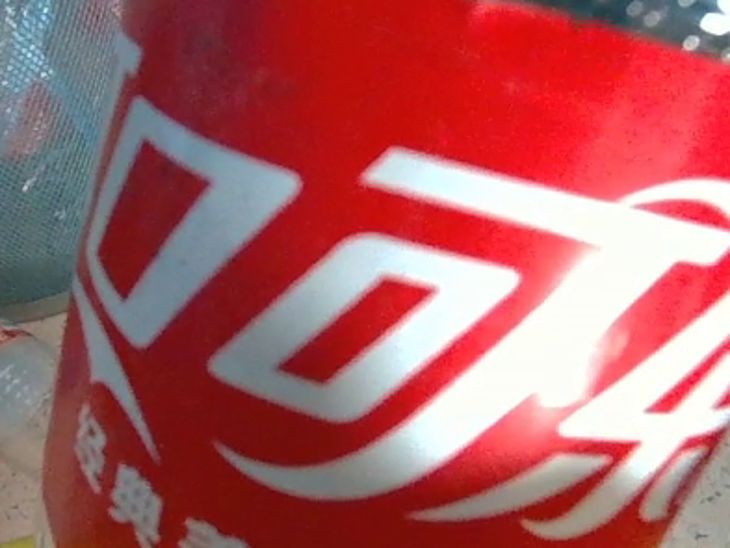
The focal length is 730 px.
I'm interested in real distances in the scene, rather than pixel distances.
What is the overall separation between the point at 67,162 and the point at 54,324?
4.27 inches

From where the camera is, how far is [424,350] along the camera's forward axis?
46 millimetres

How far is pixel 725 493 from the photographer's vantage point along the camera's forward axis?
37.5 cm

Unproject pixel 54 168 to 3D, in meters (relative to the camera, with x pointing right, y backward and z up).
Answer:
(-0.161, -0.361, 0.055)

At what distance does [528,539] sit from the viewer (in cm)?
5.1

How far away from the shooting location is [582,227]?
0.045 m

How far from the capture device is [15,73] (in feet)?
1.033

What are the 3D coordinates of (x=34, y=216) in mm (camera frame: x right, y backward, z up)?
(-177, -371, 31)

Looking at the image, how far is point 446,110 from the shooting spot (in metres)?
0.043

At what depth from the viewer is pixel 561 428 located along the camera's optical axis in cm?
4.8

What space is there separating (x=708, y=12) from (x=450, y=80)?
0.065ft

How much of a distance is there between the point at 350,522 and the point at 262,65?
0.100ft

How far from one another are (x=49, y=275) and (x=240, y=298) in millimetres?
394

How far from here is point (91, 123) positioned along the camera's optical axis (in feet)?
1.196

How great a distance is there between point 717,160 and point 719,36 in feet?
0.034

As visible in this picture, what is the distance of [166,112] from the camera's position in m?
0.050

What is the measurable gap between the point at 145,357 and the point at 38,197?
13.91 inches

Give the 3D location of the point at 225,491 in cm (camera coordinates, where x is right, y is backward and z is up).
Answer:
(-1.0, -5.0, -1.5)
